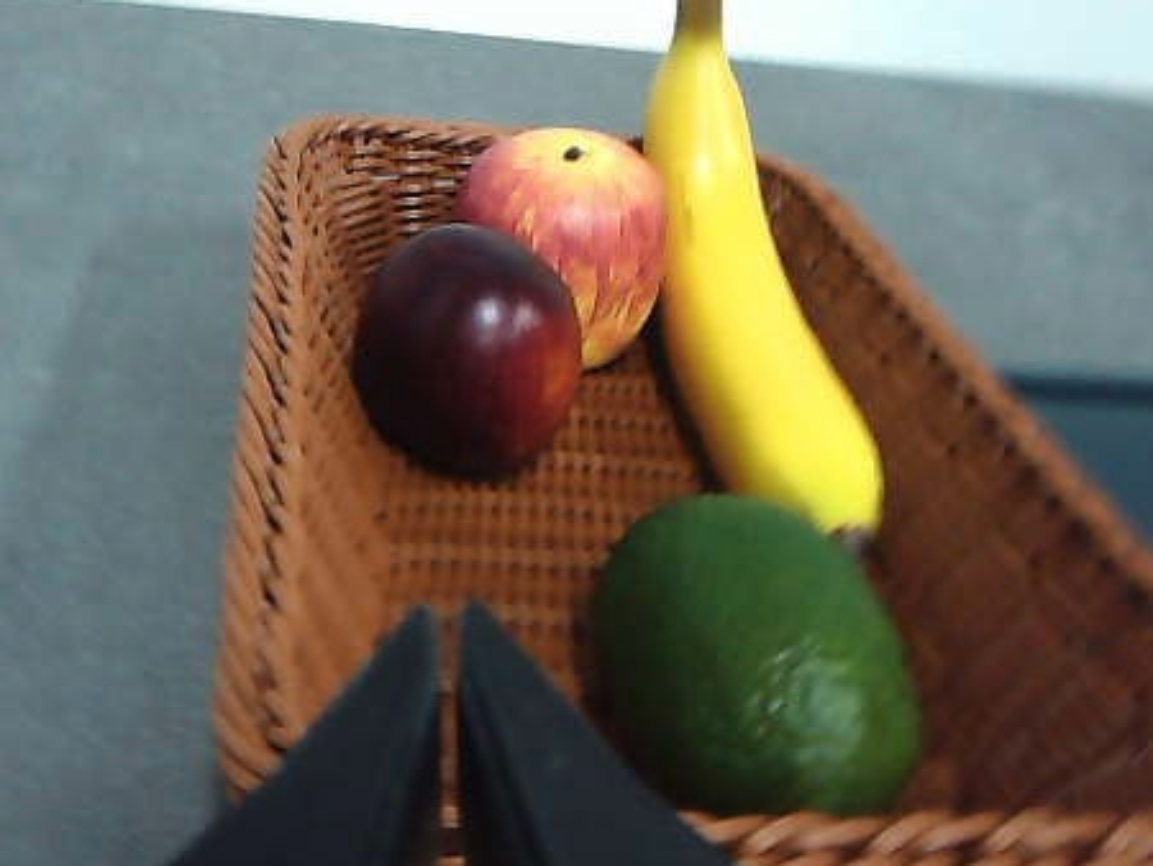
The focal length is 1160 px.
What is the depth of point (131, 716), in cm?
25.5
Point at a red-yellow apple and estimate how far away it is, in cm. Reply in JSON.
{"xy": [575, 193], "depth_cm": 34.5}
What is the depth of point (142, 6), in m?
0.684
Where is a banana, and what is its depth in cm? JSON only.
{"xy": [780, 424], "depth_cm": 31.1}
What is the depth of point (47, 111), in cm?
53.1
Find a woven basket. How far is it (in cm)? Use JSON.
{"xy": [1082, 782], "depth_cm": 23.7}
